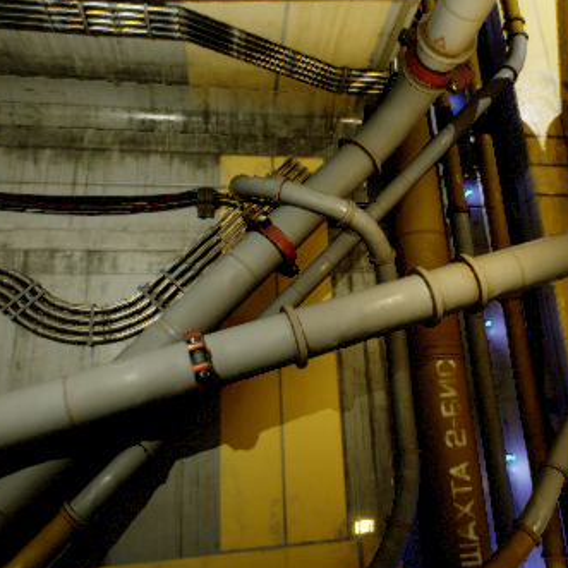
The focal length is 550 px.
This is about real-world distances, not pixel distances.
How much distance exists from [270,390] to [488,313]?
3158mm

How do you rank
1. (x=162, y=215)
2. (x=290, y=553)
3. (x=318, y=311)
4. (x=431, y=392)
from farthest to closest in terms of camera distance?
1. (x=162, y=215)
2. (x=431, y=392)
3. (x=290, y=553)
4. (x=318, y=311)

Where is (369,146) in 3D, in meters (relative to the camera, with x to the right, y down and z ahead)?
(1.03, -1.64, 6.35)

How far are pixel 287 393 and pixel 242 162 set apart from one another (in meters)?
2.92

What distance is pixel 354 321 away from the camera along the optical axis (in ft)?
17.2

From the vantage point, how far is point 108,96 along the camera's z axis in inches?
268

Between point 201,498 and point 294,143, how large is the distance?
171 inches

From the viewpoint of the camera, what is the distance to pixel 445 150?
22.7 ft

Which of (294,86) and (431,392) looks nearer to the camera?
(431,392)

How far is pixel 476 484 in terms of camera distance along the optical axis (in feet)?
19.4

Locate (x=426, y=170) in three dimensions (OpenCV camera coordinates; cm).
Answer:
(184, -146, 681)

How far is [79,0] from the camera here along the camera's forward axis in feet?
17.4

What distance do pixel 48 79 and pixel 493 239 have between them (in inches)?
230

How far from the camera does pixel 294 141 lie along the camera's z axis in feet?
23.3

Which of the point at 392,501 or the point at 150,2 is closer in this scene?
the point at 150,2

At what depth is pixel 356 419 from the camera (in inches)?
244

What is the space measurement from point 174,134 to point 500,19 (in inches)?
212

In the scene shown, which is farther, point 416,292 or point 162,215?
point 162,215

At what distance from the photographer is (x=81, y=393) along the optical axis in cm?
484

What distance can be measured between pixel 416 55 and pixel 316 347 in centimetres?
324

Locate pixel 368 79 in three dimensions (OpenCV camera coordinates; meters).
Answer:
(1.03, -2.48, 6.46)

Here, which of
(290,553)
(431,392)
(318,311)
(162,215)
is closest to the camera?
(318,311)

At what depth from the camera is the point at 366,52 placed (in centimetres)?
614
